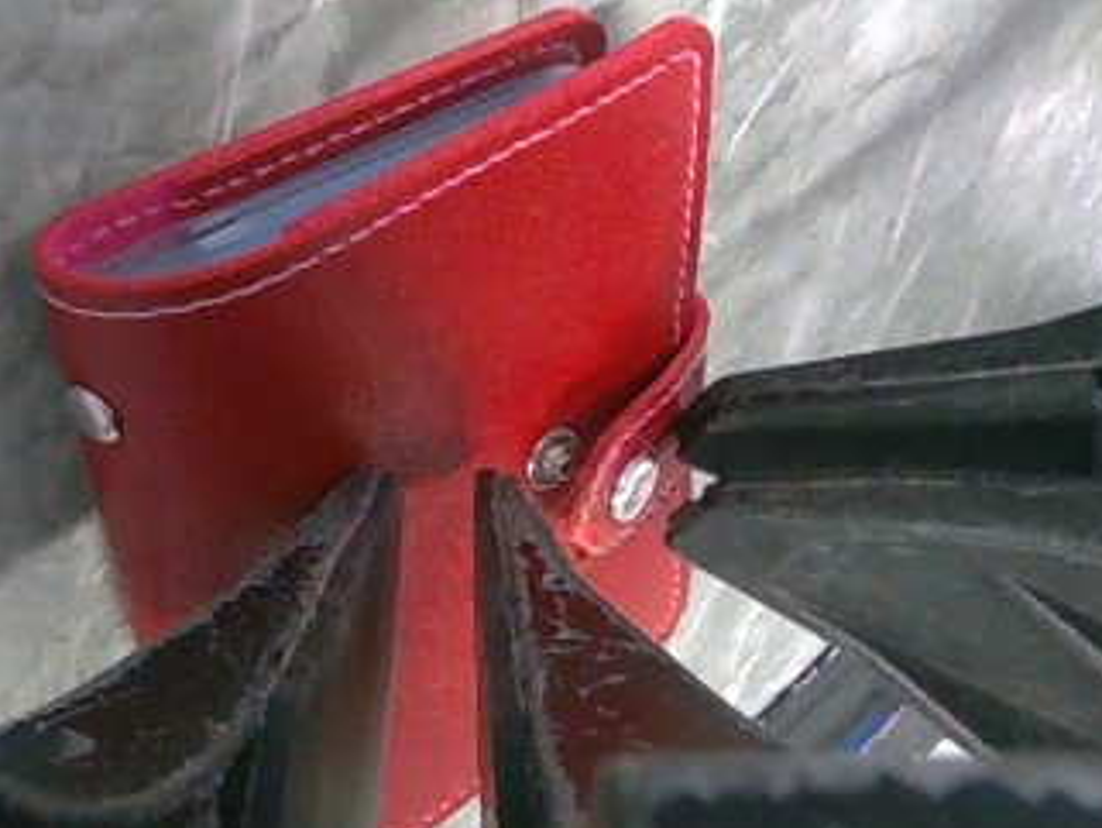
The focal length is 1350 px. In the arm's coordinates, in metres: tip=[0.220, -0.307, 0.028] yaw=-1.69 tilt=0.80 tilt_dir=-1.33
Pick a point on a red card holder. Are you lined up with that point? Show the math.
Red card holder: at (492, 300)
Spot straight below the gripper: (454, 475)
Error right in the picture ~ 0.005 m
Error up in the picture ~ 0.023 m
Picture right, in the arm's axes = (cos(yaw), sin(yaw)) = (cos(-1.69), sin(-1.69)) = (-0.119, -0.993)
Picture up, in the arm's axes = (-sin(yaw), cos(yaw)) = (0.993, -0.119)
Move = error right * picture right + error up * picture up = 0.005 * (-0.119, -0.993) + 0.023 * (0.993, -0.119) = (0.022, -0.008) m
New position = tip + move = (0.220, -0.307) + (0.022, -0.008) = (0.242, -0.315) m
Length of the move = sqrt(0.022**2 + (-0.008)**2) = 0.023 m
Lined up (within 0.02 m)? 0.023 >= 0.02, so no
